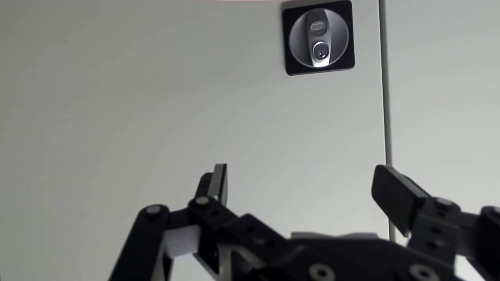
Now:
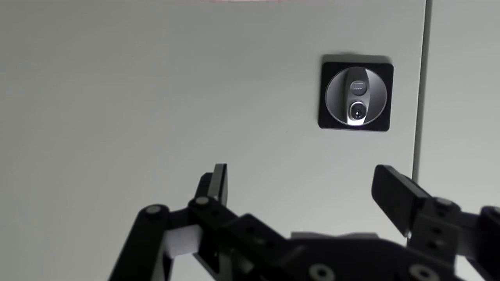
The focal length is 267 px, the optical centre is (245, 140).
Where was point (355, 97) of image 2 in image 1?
[316, 38]
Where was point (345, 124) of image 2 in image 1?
[311, 67]
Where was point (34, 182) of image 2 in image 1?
[31, 168]
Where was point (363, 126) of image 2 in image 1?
[329, 66]
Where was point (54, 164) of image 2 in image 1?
[47, 148]
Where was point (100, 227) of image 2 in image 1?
[98, 201]
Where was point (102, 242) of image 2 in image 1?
[102, 215]
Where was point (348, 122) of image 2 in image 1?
[314, 65]
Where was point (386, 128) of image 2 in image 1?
[352, 65]
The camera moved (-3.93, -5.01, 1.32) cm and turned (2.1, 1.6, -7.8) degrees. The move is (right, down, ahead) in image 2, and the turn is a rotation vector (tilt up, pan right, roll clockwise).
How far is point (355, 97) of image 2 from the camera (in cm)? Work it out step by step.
Match in image 1: (316, 38)
Lens distortion: small
Corrected for the turn = (316, 38) rotated by (-2.1, -1.6, 7.8) degrees = (319, 60)
Disparity in y = 60 - 97 = -37 px
Pixels from centre = 60 - 140 = -80 px
Depth = (focal length × move down - pixels from centre × move ahead) / disparity = (267 × (-5.01) - (-80) × 1.32) / (-37) = (-1337.67 - (-105.6)) / (-37) = -1232.07 / (-37) = 33.3 cm
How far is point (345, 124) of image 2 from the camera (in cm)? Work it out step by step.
Match in image 1: (311, 67)
Lens distortion: small
Corrected for the turn = (311, 67) rotated by (-2.1, -1.6, 7.8) degrees = (311, 87)
Disparity in y = 87 - 124 = -37 px
Pixels from centre = 87 - 140 = -53 px
Depth = (focal length × move down - pixels from centre × move ahead) / disparity = (267 × (-5.01) - (-53) × 1.32) / (-37) = (-1337.67 - (-69.96)) / (-37) = -1267.71 / (-37) = 34.3 cm
